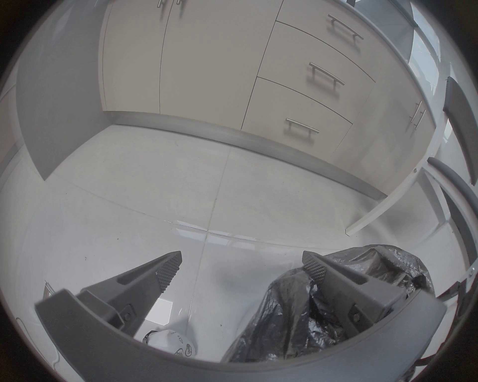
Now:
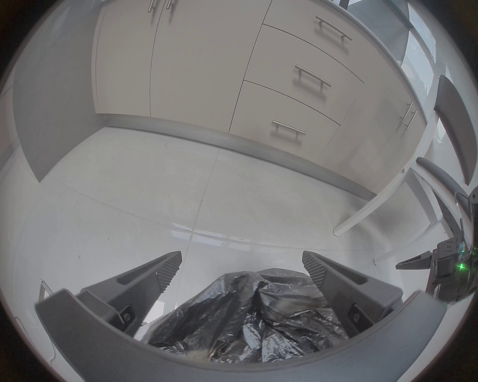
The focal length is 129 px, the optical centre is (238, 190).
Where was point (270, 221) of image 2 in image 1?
[285, 220]
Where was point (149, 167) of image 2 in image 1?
[160, 165]
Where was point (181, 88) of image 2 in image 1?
[192, 85]
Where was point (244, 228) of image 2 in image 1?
[259, 227]
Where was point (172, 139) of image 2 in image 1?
[182, 137]
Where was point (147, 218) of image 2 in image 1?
[159, 217]
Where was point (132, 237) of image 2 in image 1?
[143, 237]
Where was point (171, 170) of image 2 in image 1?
[183, 168]
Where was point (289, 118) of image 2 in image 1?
[302, 116]
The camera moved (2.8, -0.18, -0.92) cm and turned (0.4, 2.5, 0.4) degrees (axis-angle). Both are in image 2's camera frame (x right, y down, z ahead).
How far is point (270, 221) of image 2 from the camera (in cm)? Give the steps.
Same point in image 1: (285, 220)
Lens distortion: small
With the camera's turn undone = (285, 220) rotated by (-0.4, -2.5, -0.4) degrees = (279, 220)
Parallax in x = 279 - 270 = 9 px, too small to triangulate
Depth by eye ≈ 41.6 cm
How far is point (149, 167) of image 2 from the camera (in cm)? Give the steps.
Same point in image 1: (160, 165)
Lens distortion: too large to triangulate
Depth by eye ≈ 42.2 cm
